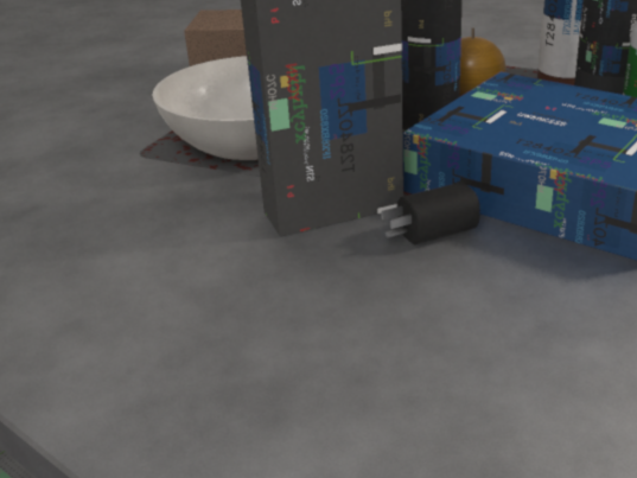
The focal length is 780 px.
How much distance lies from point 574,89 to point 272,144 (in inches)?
10.45

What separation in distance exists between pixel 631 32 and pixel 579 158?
0.17 m

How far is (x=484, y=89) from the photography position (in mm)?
614

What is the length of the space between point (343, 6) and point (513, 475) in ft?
0.94

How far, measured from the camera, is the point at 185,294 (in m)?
0.48

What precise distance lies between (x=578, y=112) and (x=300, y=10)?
23.4cm

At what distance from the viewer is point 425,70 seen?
62.2cm

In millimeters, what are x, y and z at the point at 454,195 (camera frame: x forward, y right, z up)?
(505, 90, 29)

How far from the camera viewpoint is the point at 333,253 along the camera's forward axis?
509mm

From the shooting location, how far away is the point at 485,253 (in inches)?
19.55

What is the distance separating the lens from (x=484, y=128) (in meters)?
0.55

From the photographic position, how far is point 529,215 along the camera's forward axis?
1.680ft

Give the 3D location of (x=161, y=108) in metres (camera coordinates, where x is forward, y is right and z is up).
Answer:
(0.606, -0.120, 0.100)

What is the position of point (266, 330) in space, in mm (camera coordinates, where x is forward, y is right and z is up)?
(444, -29, -52)

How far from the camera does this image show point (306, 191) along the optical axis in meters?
0.52

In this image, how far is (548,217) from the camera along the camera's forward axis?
0.50 metres

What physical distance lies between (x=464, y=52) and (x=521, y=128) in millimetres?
168
